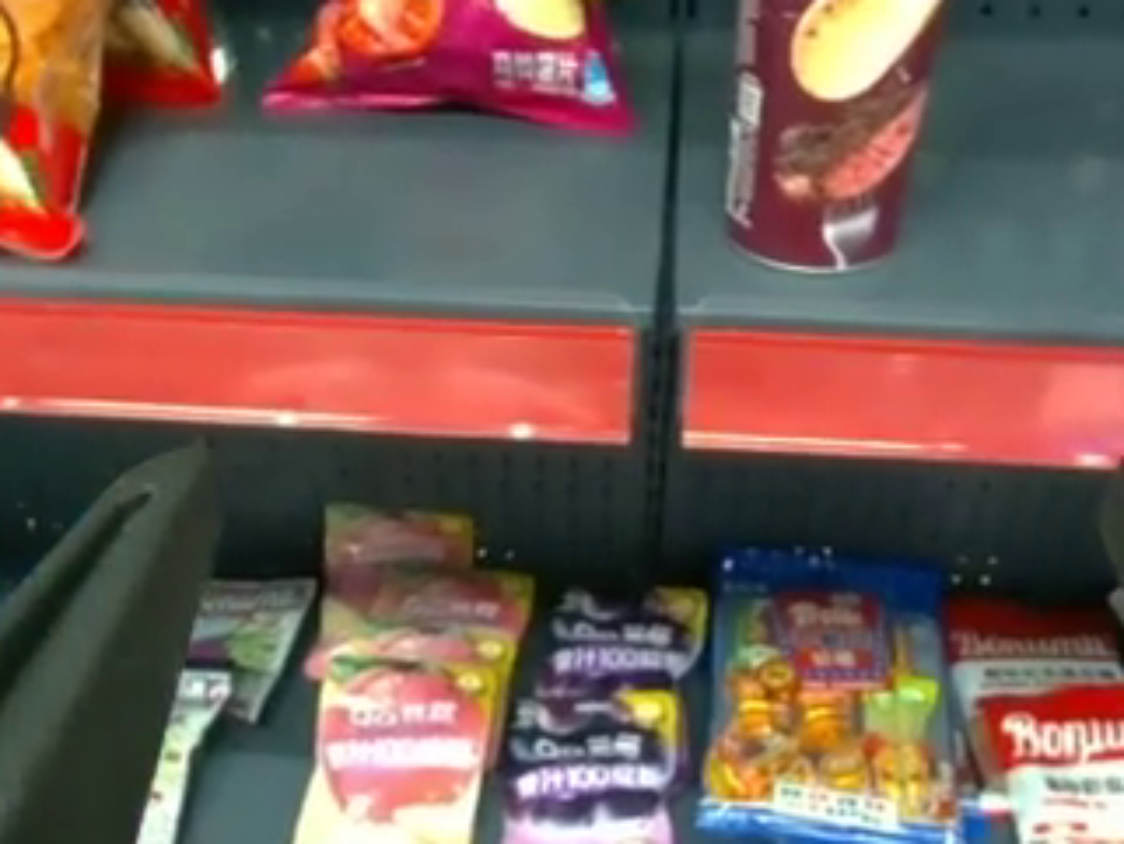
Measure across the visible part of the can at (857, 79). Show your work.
Real size ≈ 6.2 cm
Endpoints: (738, 67), (926, 86)
Apparent size = √((926 − 738)² + (86 − 67)²) = 189 px
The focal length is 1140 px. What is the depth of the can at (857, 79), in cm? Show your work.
Distance = focal length × real size ÷ apparent size = 1140 × 6.2 ÷ 189 = 37.4 cm
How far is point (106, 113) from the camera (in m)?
0.512
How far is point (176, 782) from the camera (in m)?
0.703
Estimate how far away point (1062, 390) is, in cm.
37.1
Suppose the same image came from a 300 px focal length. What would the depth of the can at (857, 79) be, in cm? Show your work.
Distance = focal length × real size ÷ apparent size = 300 × 6.2 ÷ 189 = 9.8 cm
